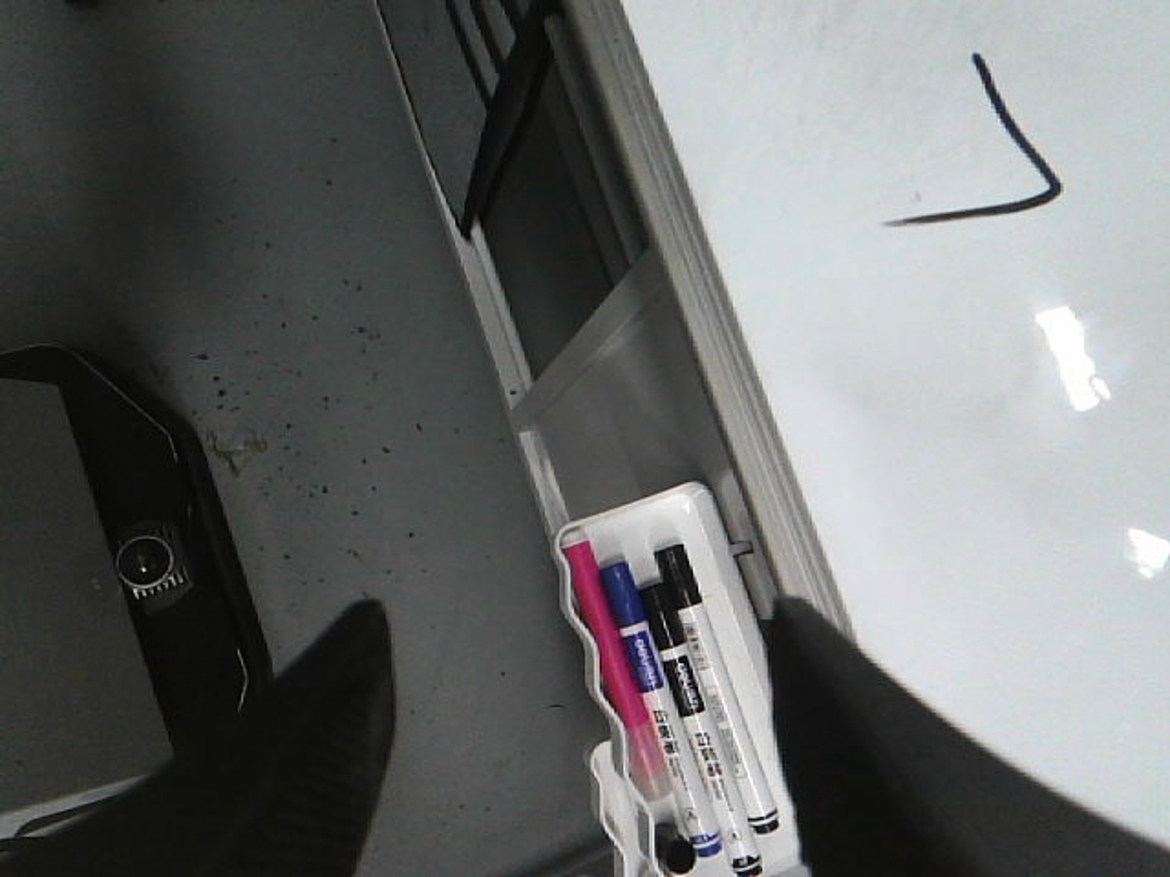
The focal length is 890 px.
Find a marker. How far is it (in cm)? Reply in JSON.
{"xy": [671, 558], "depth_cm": 45.5}
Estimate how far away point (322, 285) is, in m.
1.126
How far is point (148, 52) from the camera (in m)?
1.155
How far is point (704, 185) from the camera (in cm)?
31.7
